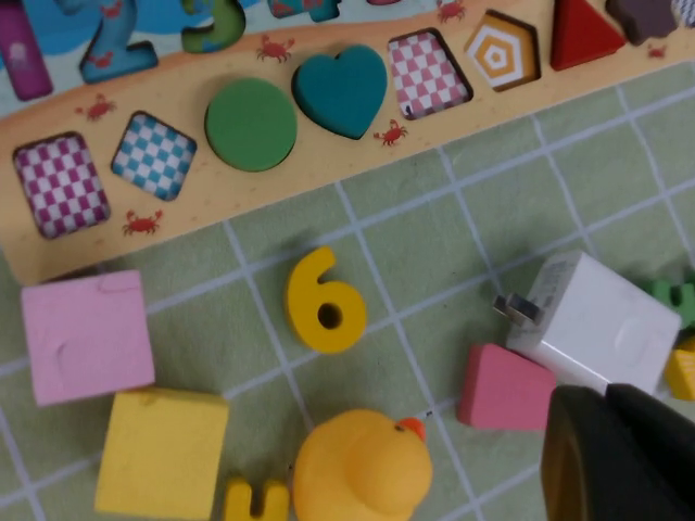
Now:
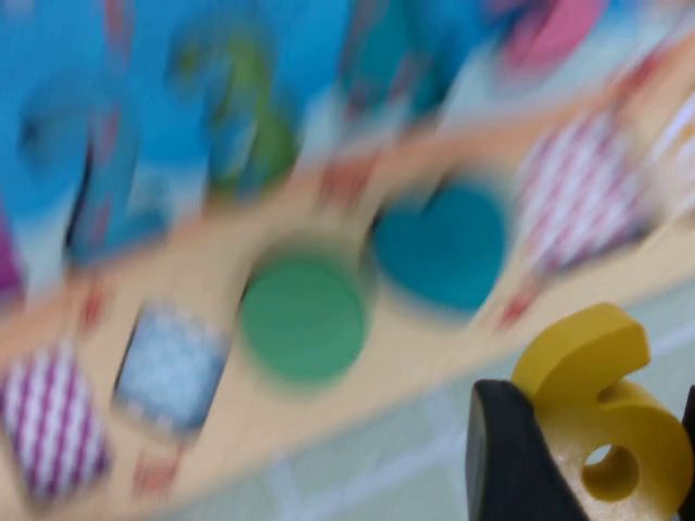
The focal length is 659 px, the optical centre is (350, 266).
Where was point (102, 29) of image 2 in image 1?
out of view
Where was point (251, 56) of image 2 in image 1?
out of view
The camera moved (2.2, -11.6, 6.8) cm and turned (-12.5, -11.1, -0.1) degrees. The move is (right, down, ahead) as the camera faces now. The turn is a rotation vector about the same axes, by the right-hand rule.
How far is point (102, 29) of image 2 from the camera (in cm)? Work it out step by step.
Same point in image 1: out of view, so can't triangulate
Depth by eye ≈ 18.5 cm
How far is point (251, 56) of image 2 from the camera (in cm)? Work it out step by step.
Same point in image 1: out of view, so can't triangulate
Depth by eye ≈ 18.8 cm
